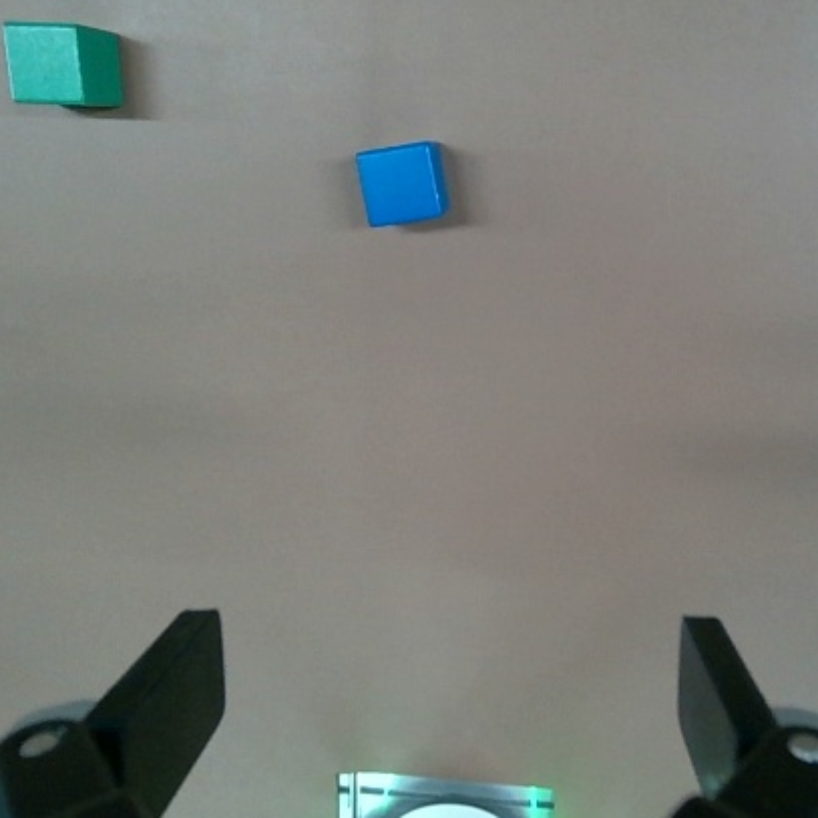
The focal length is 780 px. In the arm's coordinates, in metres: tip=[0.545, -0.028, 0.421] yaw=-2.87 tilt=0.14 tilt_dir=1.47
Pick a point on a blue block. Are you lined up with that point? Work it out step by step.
Blue block: pixel (400, 177)
Spot straight below the gripper: (519, 294)
Error right in the image ~ -0.076 m
Error up in the image ~ 0.085 m
Image right, in the arm's axes = (cos(yaw), sin(yaw)) = (cos(-2.87), sin(-2.87)) = (-0.963, -0.268)
Image up, in the arm's axes = (-sin(yaw), cos(yaw)) = (0.268, -0.963)
Move = error right * image right + error up * image up = -0.076 * (-0.963, -0.268) + 0.085 * (0.268, -0.963) = (0.096, -0.061) m
Target = tip + move = (0.545, -0.028) + (0.096, -0.061) = (0.641, -0.089) m
Distance to move = sqrt(0.096**2 + (-0.061)**2) = 0.114 m
Lined up (within 0.02 m)? 0.114 >= 0.02, so no
